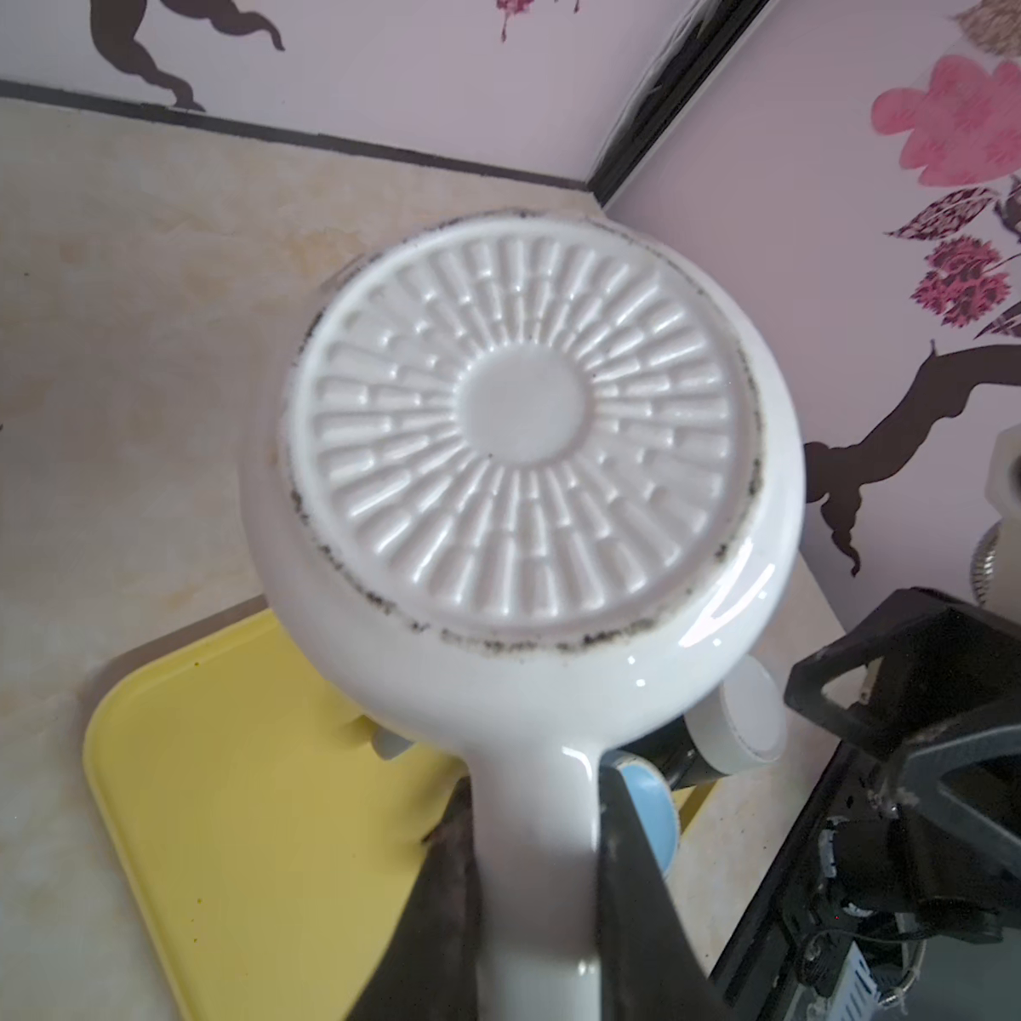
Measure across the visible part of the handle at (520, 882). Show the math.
Physical size ~ 1.5 cm
Edge pixels: (480, 882), (596, 882)
Size in pixels = 596 - 480 = 116 px
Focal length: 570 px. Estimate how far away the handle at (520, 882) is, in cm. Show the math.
Depth = focal length * physical size / size in pixels = 570 * 1.5 / 116 = 7.4 cm
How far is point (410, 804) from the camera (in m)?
0.333
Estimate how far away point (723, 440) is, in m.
0.086
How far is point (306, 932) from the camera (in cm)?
28.1
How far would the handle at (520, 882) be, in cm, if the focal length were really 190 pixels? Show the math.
Depth = focal length * physical size / size in pixels = 190 * 1.5 / 116 = 2.5 cm
